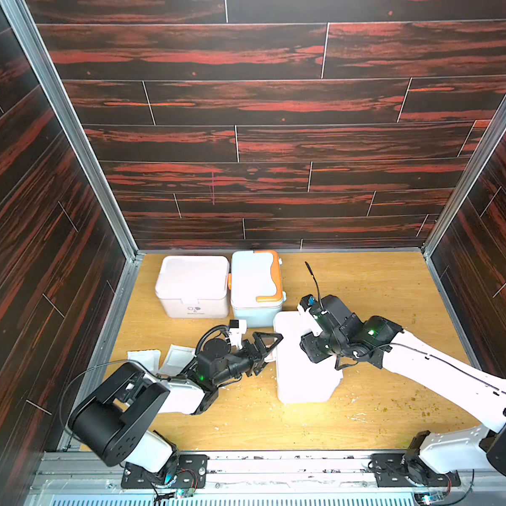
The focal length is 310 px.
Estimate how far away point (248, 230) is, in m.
1.177
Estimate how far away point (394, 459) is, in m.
0.763
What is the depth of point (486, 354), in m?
0.944
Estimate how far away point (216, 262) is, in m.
1.004
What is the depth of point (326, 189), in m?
1.029
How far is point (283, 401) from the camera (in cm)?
85.5
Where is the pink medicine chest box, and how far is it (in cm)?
(187, 287), 93.1 cm
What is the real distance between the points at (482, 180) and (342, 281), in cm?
52.9
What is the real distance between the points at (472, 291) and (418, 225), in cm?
31.5
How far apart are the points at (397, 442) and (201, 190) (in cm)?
93.5
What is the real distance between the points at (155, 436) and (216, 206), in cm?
73.6
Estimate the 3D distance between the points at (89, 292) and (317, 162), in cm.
82.1
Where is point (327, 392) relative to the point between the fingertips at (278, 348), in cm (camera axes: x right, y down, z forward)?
12.7, 11.4, -1.4
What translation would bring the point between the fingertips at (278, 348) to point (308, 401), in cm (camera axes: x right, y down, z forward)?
8.4, 15.4, 2.9
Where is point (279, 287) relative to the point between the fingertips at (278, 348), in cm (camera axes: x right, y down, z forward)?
0.5, -16.0, 9.2
